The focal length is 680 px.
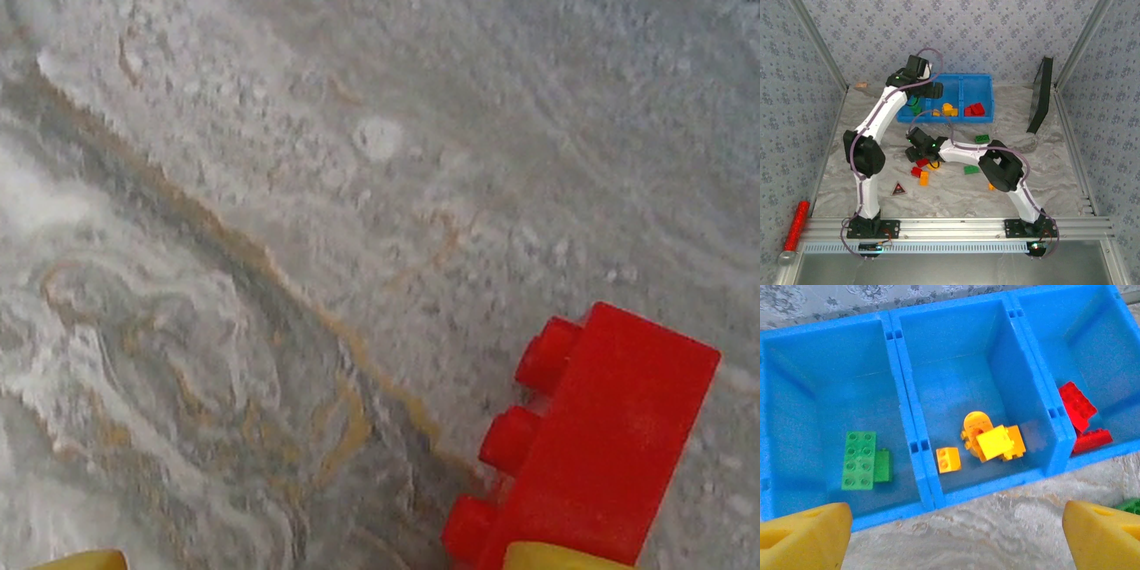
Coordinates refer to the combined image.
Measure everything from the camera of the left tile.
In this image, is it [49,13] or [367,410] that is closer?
[367,410]

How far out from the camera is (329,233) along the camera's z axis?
0.145m

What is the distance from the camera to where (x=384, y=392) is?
0.135 metres

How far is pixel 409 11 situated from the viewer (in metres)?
0.158

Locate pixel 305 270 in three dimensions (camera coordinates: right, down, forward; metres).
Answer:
(-0.016, -0.003, 0.143)

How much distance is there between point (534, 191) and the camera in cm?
14.5

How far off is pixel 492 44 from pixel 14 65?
11.3 centimetres

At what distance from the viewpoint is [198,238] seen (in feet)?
0.479

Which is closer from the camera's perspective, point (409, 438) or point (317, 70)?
point (409, 438)

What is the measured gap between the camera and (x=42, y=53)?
0.526 ft

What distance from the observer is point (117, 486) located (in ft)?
0.434

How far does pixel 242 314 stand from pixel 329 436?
0.031 m

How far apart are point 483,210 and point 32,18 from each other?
4.71 inches

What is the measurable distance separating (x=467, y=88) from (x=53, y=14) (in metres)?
0.102

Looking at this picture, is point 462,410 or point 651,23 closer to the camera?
point 462,410

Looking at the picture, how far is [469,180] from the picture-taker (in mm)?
147

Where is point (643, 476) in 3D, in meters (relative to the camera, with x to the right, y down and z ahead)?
(0.038, 0.028, 0.100)

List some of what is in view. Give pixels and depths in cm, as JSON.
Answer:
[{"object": "marbled table", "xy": [189, 253], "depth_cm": 14.5}, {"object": "red brick", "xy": [589, 462], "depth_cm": 10.1}]
